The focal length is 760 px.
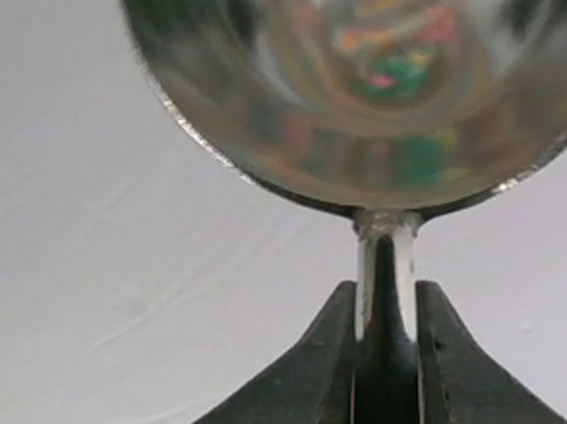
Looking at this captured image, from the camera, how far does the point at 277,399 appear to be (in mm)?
87

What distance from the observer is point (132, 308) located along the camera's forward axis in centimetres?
39.8

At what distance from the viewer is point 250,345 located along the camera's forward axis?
41.0 cm

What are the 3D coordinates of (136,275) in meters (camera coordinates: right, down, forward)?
(-0.072, 0.031, 0.396)

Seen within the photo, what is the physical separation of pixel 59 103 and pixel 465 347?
0.31 metres

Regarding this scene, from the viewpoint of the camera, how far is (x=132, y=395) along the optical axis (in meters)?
0.41

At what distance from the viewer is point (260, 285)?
40.7 cm

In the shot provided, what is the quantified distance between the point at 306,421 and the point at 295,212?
0.32 meters

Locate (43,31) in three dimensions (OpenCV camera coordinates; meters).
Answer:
(-0.110, -0.084, 0.371)

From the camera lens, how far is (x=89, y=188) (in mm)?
386

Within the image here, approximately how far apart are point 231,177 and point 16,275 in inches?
4.38

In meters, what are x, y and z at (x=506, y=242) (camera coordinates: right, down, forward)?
(0.128, 0.018, 0.424)

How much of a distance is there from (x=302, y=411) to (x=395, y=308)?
0.111 feet

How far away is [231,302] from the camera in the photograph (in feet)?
1.33

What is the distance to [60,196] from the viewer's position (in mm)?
385

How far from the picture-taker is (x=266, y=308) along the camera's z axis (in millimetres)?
409

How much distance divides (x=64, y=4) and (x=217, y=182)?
0.11 m

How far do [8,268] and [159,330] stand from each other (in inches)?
3.03
